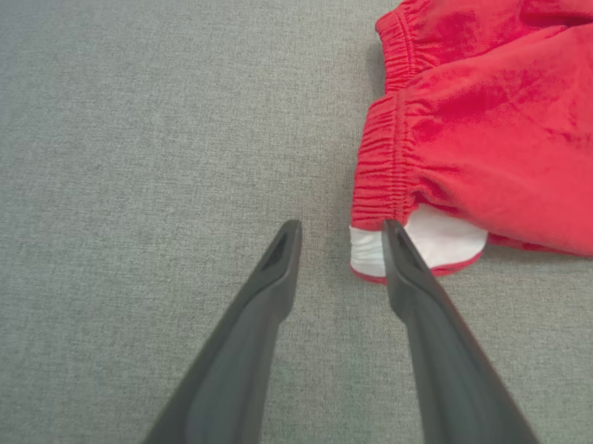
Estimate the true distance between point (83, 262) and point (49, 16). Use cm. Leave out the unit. 21.1
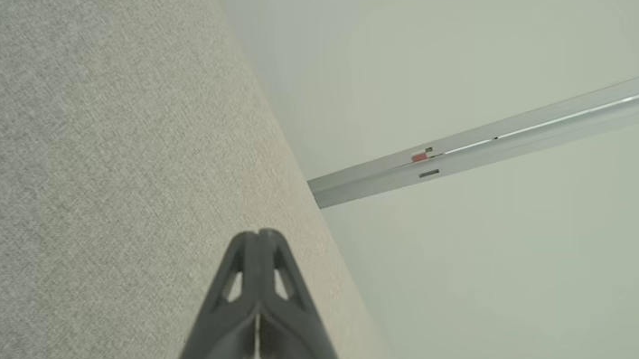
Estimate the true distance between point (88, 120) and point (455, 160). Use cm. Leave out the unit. 71.3
